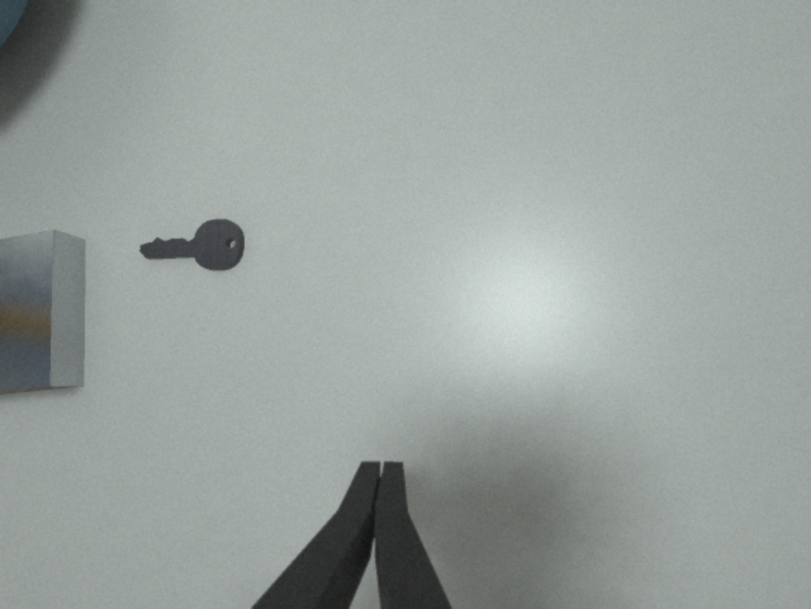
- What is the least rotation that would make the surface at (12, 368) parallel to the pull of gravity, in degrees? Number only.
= 90
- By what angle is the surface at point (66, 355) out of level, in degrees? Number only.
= 90
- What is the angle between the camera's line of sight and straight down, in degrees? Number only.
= 14
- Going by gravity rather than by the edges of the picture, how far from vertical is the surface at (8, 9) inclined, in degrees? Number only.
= 40
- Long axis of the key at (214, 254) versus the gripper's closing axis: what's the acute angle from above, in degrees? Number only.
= 0
